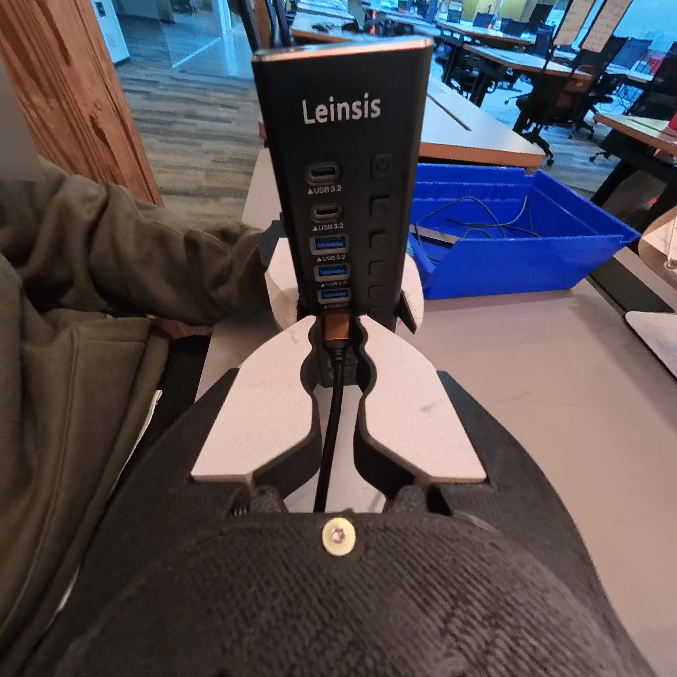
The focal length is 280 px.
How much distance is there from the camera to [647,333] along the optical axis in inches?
15.96

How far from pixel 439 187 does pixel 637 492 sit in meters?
0.463

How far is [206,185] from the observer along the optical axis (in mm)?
1992

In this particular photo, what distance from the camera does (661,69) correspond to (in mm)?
2858

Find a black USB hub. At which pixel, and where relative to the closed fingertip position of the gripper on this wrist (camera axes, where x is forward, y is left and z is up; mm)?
(340, 146), offset (-55, -1, 53)

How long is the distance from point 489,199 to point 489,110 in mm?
5252

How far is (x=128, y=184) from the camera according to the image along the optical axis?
0.698 meters

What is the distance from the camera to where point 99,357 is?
9.12 inches

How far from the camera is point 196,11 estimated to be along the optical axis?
13.721 feet

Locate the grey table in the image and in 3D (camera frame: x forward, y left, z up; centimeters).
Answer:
[531,403], at (31.1, -21.2, -7.1)

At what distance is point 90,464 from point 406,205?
0.256m

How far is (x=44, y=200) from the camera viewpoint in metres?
0.247

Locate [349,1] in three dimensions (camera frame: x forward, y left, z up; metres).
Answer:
(4.206, -0.159, 4.994)

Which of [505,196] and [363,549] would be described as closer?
[363,549]

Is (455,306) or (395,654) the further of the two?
(455,306)

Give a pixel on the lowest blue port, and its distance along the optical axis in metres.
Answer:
(334, 294), 0.134 metres

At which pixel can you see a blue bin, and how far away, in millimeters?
(549, 263), 386 millimeters

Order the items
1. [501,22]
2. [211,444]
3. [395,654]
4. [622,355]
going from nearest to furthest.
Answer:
[395,654]
[211,444]
[622,355]
[501,22]

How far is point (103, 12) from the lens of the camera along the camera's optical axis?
10.941 ft

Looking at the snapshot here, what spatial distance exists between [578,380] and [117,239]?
51.8cm

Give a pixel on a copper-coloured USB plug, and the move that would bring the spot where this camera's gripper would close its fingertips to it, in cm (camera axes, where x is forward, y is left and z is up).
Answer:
(335,329), offset (-0.4, 0.2, -0.4)

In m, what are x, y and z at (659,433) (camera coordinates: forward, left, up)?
(0.306, -0.346, -0.103)

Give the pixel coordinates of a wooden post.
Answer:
[73,91]
